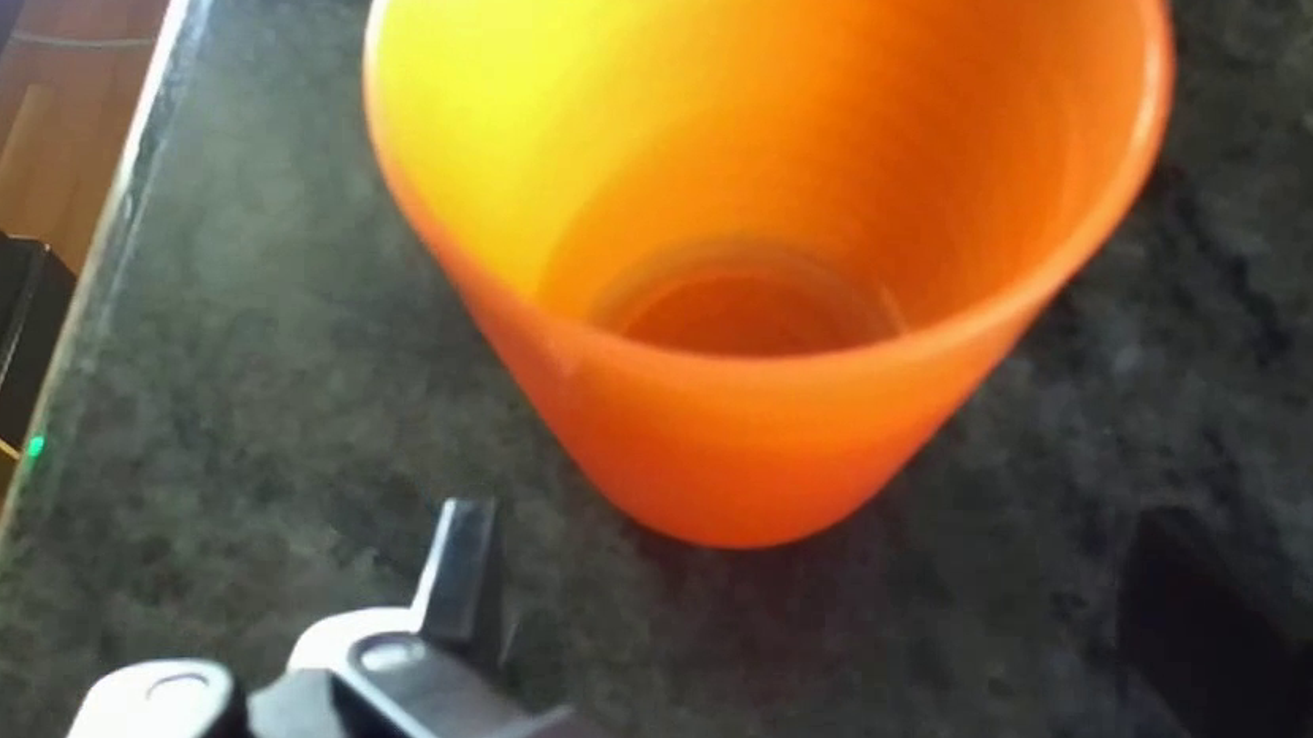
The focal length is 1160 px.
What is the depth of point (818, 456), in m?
0.12
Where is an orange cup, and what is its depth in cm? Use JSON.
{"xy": [749, 445], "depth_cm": 11.5}
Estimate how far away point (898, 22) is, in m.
0.15
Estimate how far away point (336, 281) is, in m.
0.20
